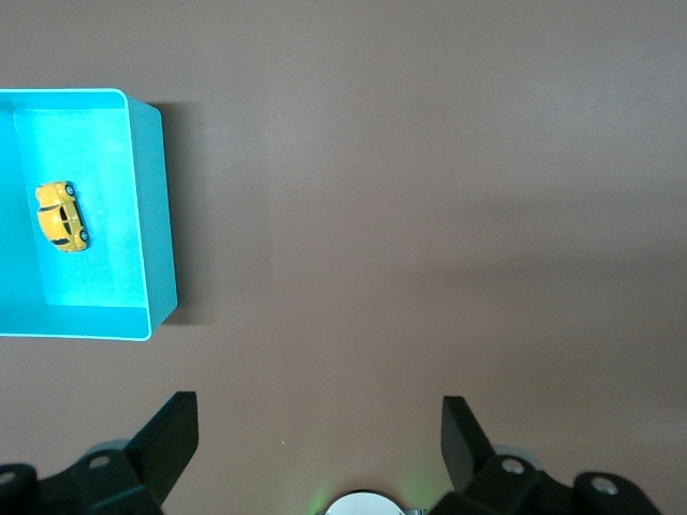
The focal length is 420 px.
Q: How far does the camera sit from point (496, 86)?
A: Maybe 0.553 m.
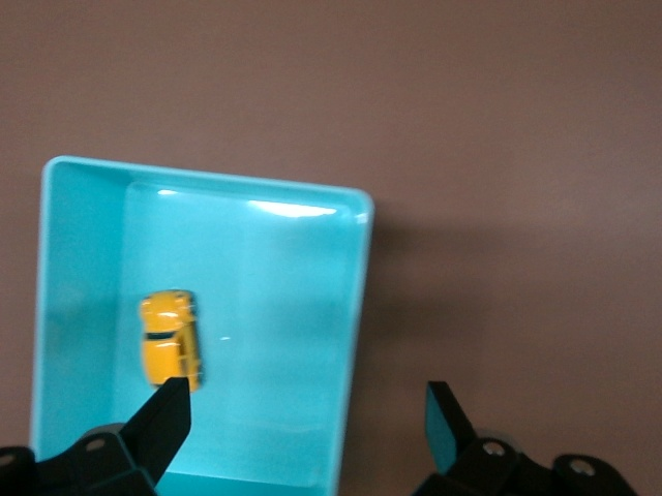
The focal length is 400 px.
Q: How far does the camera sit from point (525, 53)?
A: Maybe 0.386 m.
